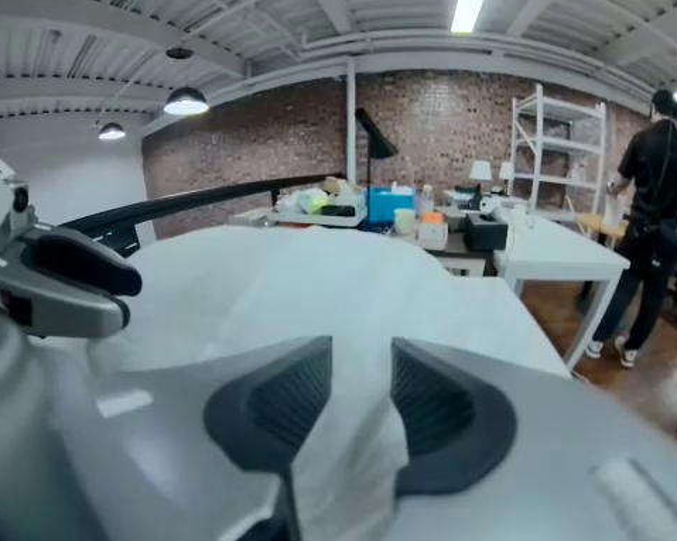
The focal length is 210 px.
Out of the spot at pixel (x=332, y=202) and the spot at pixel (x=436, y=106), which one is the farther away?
the spot at pixel (x=436, y=106)

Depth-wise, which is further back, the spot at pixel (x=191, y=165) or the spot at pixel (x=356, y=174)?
the spot at pixel (x=191, y=165)

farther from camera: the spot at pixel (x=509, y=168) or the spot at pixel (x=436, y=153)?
the spot at pixel (x=436, y=153)

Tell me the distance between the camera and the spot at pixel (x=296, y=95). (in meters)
2.46 meters

